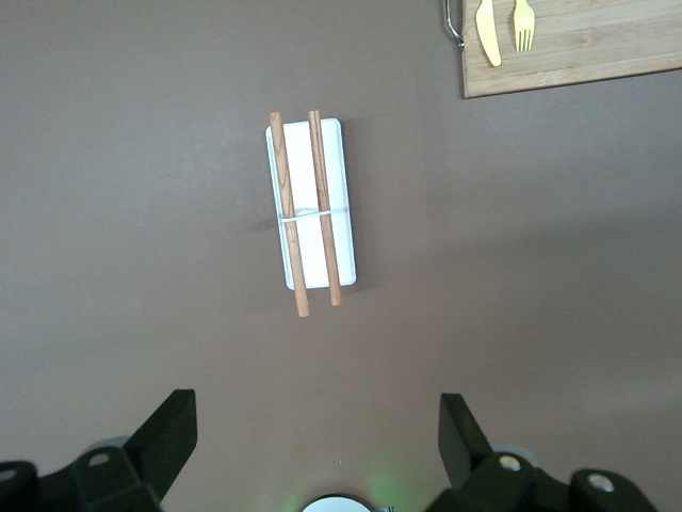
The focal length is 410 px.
### How far do I need to slide sideways to line up with the wooden stick located at 275,117 (inches)? Number only. Count left as positive.
2.7

### Ignoring left-right and up-down, how far ahead of the fingers along the gripper's axis is the wooden stick located at 275,117 (inches)? Number only.
12.4

